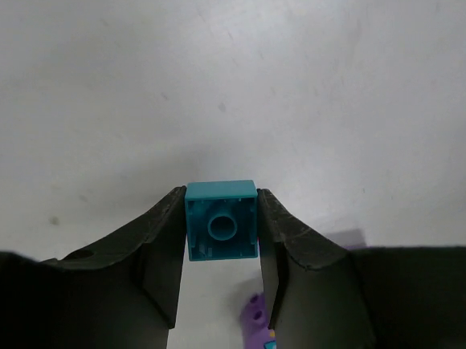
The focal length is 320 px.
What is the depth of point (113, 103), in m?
0.192
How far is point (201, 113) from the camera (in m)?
0.197
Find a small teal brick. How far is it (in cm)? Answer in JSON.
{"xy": [219, 208], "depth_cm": 13.5}
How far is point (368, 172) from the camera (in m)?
0.212
